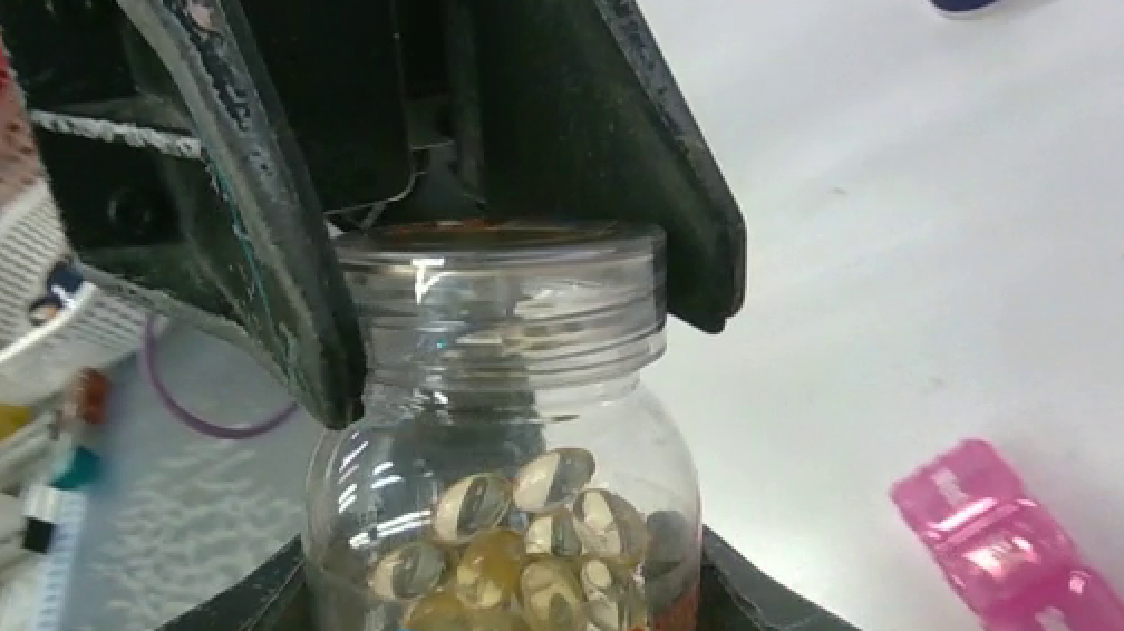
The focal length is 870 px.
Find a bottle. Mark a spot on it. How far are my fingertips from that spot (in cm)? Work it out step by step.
Where the fingertips would meet: at (509, 525), depth ~ 14.9 cm
Bottle: at (502, 536), depth ~ 9.0 cm
Ahead = object depth - fingertip depth = 9.0 - 14.9 = -5.9 cm
Right of the fingertips ~ 0.0 cm
Down from the fingertips ~ -0.6 cm
Distance = sqrt(ahead**2 + right**2 + down**2) = sqrt((-5.9)**2 + 0.0**2 + (-0.6)**2) = 5.9 cm
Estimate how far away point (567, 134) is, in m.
0.12
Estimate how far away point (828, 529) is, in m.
0.36
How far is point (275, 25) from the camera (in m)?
0.14
